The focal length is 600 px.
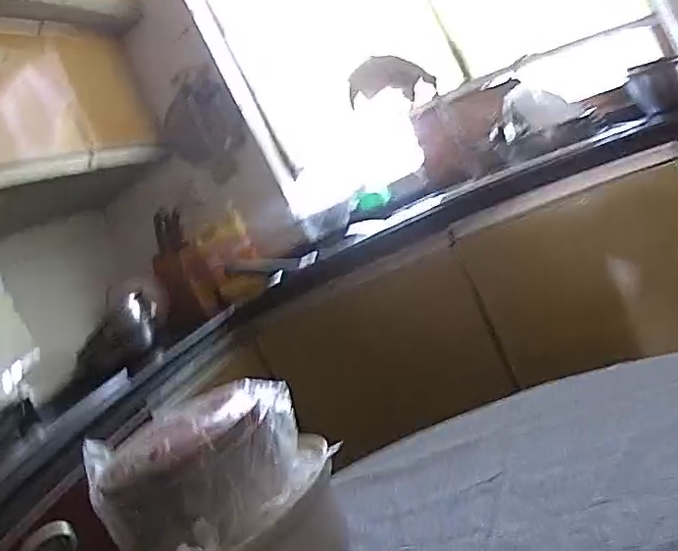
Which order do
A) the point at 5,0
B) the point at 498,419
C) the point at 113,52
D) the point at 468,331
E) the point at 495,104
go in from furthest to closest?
1. the point at 113,52
2. the point at 495,104
3. the point at 5,0
4. the point at 468,331
5. the point at 498,419

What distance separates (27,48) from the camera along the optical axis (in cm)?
128.2

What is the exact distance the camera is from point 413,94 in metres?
1.40

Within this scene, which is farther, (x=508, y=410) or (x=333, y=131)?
(x=333, y=131)

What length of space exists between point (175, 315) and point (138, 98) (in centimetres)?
65.8

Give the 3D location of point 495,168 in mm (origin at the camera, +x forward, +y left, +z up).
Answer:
(1363, -351, 260)

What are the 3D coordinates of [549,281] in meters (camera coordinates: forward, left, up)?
(0.990, -0.355, -0.002)

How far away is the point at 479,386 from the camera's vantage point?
1060 millimetres

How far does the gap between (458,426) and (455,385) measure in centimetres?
53.0

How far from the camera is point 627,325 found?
96.4 cm

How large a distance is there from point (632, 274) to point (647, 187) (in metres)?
0.15

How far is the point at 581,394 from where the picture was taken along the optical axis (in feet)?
1.61

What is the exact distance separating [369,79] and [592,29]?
0.64m

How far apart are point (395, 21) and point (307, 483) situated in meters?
1.49

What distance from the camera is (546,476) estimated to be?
39.7 centimetres

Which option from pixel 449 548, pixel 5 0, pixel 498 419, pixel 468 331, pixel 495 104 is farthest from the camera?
pixel 495 104

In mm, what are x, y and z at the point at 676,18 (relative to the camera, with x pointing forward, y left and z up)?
(1325, -832, 747)

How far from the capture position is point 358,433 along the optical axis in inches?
44.89

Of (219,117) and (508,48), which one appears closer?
(508,48)

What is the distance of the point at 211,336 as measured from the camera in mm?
1056

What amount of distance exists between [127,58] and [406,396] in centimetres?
134.8

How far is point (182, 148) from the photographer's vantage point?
1.71 metres
